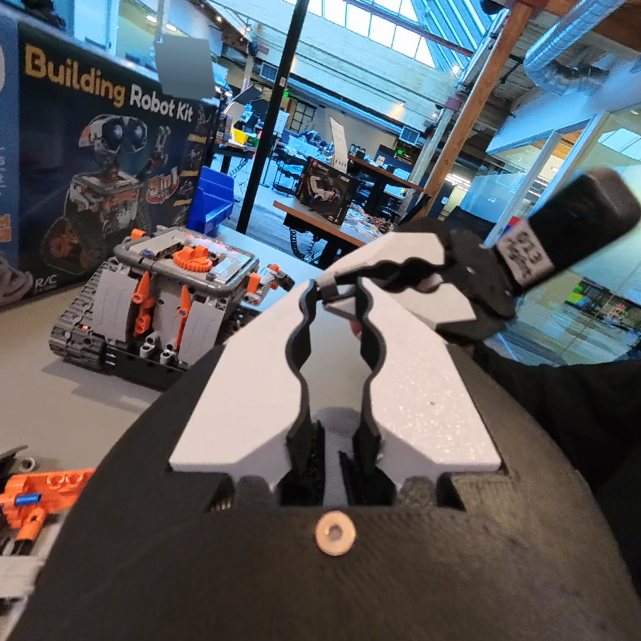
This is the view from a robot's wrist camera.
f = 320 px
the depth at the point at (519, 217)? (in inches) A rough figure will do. ~178 in
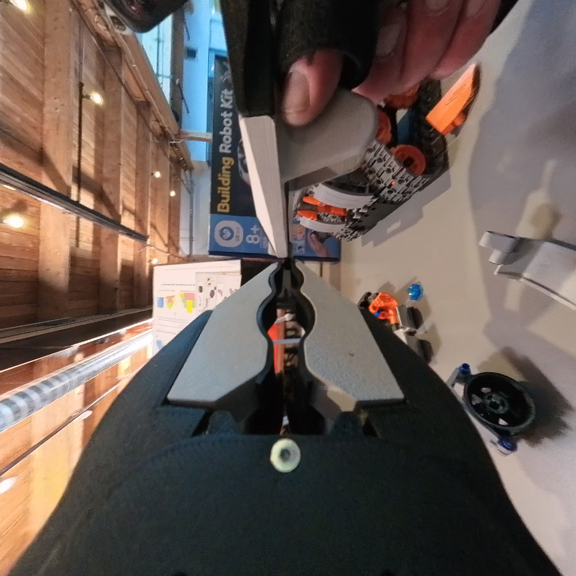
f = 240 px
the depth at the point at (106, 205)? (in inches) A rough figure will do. ~165 in
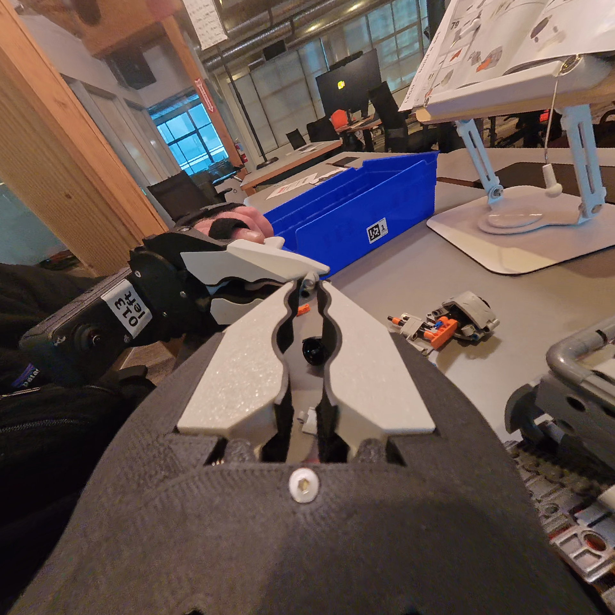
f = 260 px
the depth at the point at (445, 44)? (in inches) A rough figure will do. ~15 in
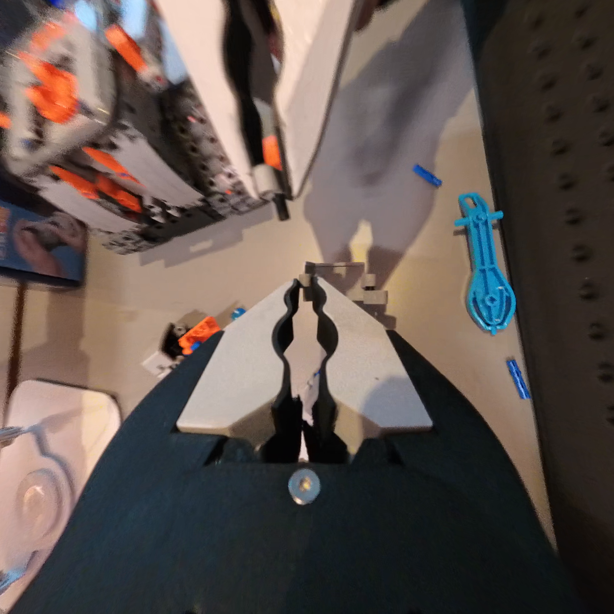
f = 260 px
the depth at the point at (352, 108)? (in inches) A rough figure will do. ~9 in
